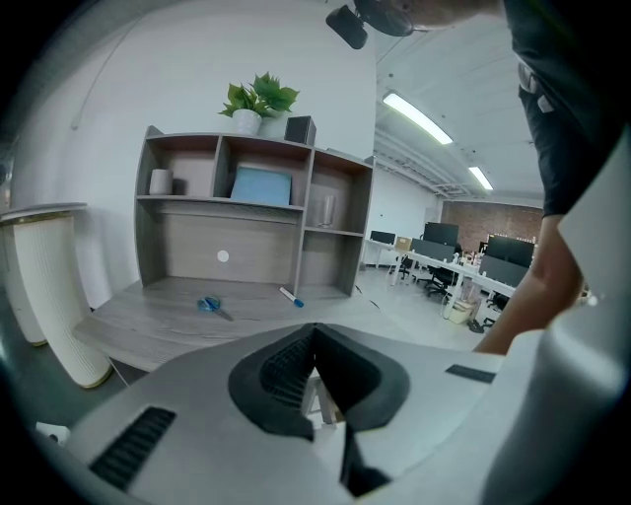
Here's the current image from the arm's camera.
Input: please estimate depth for point (319,229)
Output: Approx. 0.520 metres.
Input: What's the distance from my viewpoint to point (421,288)?
Output: Approx. 2.758 metres.
Input: Give the depth of point (417,131) relative to the camera.
Output: Approx. 1.775 metres.
Input: What depth would a depth sensor at the camera report for point (235,161)?
Output: Approx. 0.493 metres.
Input: More than 0.9 metres between the camera and point (283,157)?
Output: No.
Input: How far into the scene is point (224,194), counting from the camera?
Output: Approx. 0.492 metres.
